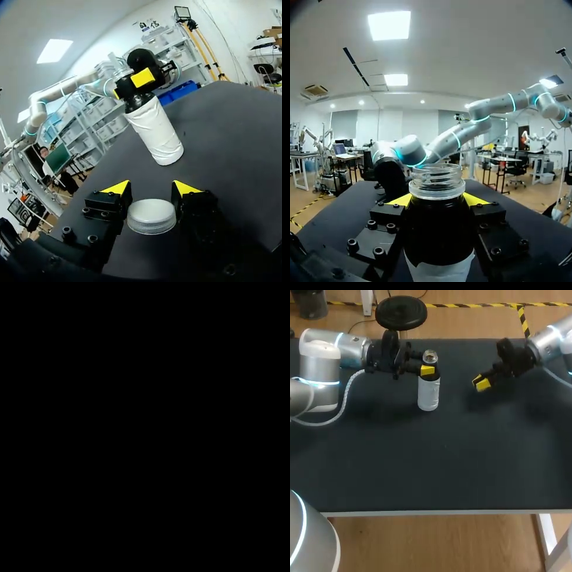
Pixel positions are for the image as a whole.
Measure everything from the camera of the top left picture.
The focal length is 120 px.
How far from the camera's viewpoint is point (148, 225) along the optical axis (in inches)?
2.71

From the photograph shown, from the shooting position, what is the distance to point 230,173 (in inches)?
5.01

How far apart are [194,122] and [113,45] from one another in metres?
2.620

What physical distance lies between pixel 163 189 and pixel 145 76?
18.6 centimetres

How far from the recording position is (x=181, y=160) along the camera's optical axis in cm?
22.2

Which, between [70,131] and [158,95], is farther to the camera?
[70,131]

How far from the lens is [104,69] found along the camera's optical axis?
5.648 feet

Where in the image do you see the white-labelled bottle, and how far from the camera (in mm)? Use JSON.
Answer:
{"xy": [155, 133], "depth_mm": 203}

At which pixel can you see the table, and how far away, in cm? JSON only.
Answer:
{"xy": [244, 135], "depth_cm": 15.9}

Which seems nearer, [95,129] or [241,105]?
[241,105]

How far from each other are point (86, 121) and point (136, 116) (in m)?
2.456

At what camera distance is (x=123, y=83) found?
183 millimetres

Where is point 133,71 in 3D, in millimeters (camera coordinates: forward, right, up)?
(183, -14, 114)

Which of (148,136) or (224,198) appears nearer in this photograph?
(224,198)

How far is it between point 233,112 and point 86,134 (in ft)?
10.119

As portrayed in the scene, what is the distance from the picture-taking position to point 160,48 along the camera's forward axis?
56.93 inches

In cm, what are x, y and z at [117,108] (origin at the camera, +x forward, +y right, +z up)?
(238.3, -46.8, 63.2)

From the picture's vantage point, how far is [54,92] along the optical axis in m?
0.556

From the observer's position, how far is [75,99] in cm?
243.0
